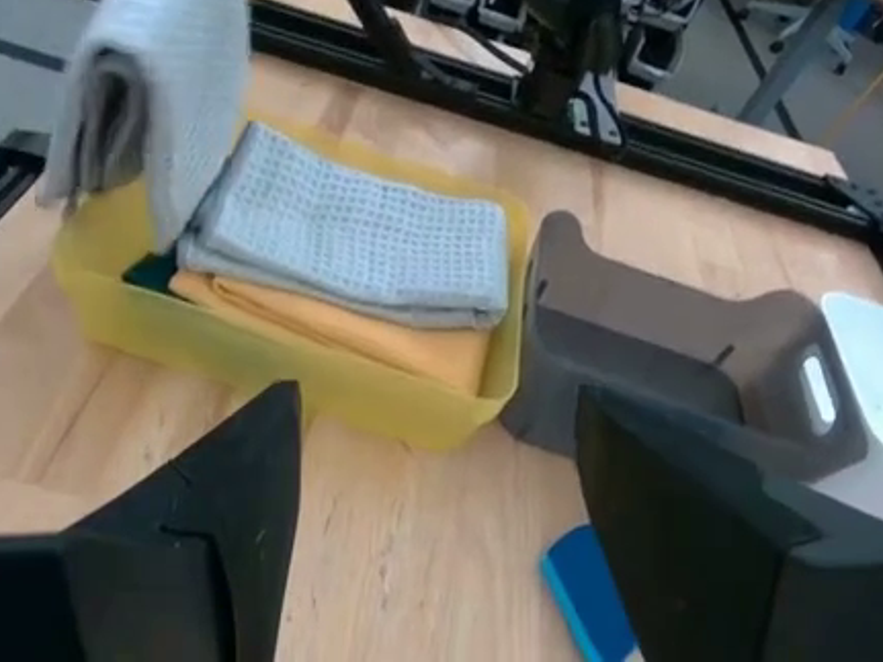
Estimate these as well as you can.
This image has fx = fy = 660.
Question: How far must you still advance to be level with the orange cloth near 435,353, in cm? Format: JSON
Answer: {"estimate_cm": 25.4}

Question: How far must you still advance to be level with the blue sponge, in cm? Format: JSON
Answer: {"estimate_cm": 17.2}

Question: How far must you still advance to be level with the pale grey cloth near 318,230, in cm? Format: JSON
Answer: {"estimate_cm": 29.7}

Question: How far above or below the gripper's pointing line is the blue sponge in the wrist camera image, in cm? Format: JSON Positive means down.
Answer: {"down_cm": 19.6}

